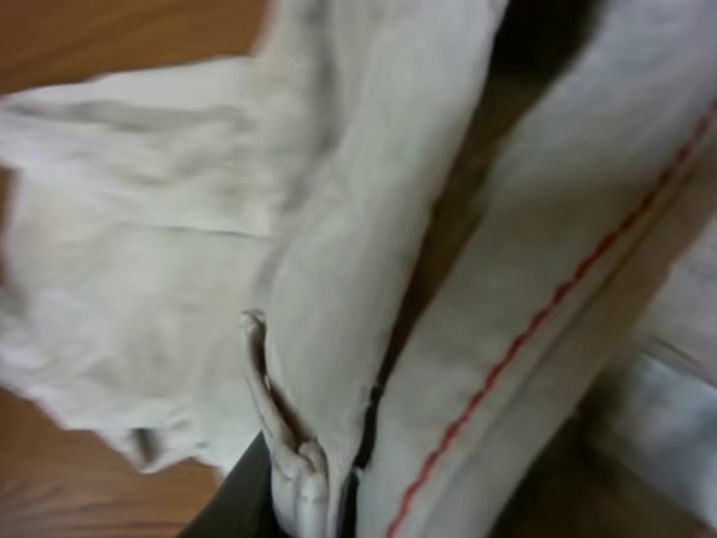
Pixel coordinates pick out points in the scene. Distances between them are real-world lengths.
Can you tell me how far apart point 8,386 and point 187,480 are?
215mm

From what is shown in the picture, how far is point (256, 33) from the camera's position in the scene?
0.310 meters

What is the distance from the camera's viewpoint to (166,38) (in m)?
0.337

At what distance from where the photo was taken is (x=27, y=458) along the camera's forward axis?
0.423m

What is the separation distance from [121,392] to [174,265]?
11.6 centimetres

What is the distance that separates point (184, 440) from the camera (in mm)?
349

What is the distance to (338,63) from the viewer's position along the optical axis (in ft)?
0.983

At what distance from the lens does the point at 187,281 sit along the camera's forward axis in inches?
13.45

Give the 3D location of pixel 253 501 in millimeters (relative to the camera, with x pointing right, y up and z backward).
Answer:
(-13, -29, -61)

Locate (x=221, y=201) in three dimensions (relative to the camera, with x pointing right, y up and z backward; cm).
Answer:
(-9.6, 4.8, -33.3)

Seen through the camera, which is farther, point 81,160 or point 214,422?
point 81,160

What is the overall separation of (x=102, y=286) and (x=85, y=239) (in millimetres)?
42

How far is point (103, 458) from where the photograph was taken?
386 millimetres

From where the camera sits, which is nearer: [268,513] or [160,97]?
[268,513]

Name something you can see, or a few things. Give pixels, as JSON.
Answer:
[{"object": "beige fabric", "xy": [345, 224]}]

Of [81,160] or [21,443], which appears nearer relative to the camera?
[81,160]

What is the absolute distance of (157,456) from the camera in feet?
1.178

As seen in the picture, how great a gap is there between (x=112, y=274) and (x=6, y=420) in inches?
8.02
